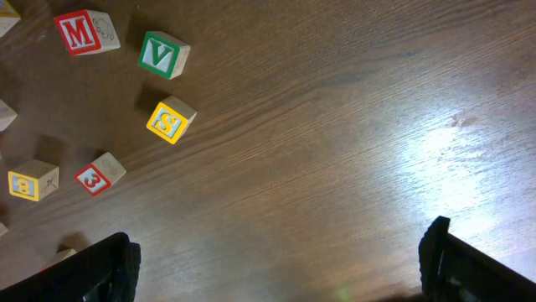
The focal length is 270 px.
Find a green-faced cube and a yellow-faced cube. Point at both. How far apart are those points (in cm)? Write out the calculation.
Green-faced cube: pixel (164, 50), depth ≈ 22.6 cm
Yellow-faced cube: pixel (173, 114), depth ≈ 24.8 cm
Offset across the image ≈ 5.0 cm
Depth offset = 24.8 - 22.6 = 2.2 cm
Distance = sqrt(offset across the image^2 + depth offset^2) = sqrt(5.0^2 + 2.2^2) = 5.5 cm
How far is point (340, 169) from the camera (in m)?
0.298
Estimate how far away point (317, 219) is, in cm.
32.5
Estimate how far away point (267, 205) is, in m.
0.319
